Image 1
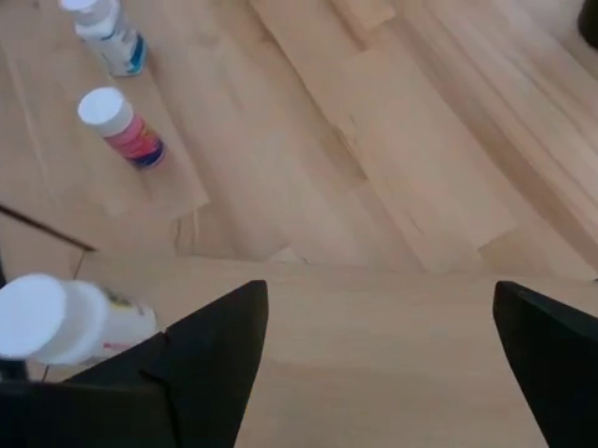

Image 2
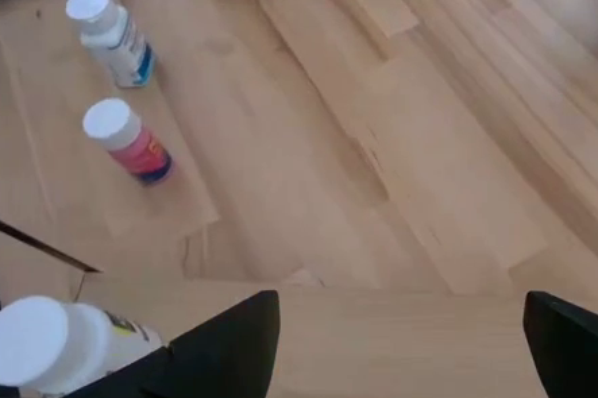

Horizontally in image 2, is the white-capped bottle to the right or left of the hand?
Left.
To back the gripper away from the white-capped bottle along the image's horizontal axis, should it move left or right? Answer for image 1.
Right.
